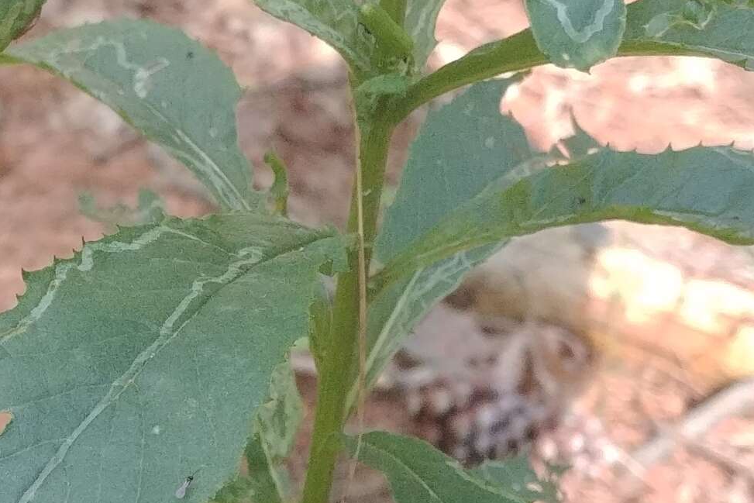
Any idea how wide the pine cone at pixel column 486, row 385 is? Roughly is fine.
approx. 2 inches
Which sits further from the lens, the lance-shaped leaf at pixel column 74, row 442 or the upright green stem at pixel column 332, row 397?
the upright green stem
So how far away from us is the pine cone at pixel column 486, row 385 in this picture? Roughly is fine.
approx. 22 inches
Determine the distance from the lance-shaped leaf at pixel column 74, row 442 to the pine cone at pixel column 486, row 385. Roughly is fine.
approx. 13 inches
